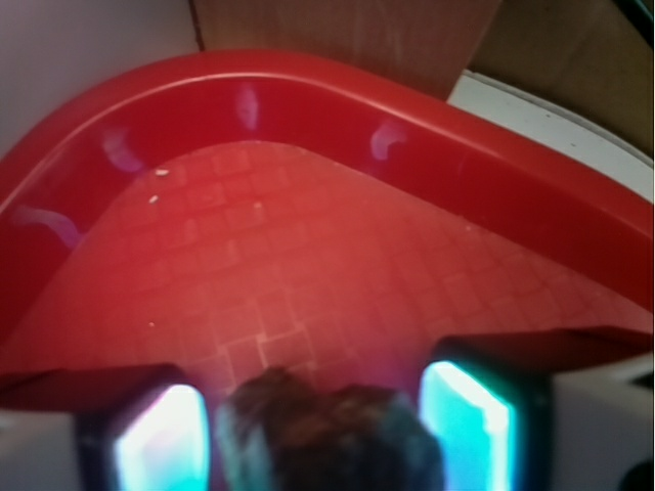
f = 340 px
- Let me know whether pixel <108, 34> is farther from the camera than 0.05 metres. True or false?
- true
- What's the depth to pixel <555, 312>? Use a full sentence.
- The distance from the camera to pixel <555, 312> is 0.078 metres.
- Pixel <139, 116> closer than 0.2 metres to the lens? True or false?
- true
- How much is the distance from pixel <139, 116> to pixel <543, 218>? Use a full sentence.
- The straight-line distance between pixel <139, 116> and pixel <543, 218> is 0.099 metres.
